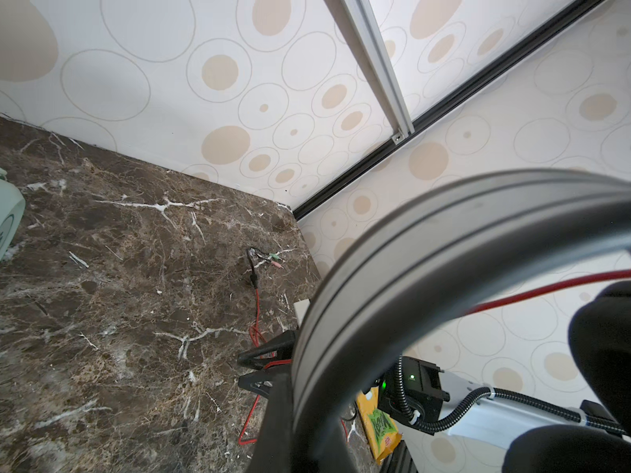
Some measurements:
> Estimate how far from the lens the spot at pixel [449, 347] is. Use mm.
749 mm.
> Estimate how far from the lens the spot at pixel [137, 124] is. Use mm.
415 mm.
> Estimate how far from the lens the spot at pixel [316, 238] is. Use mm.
951 mm.
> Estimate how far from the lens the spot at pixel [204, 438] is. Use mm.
333 mm.
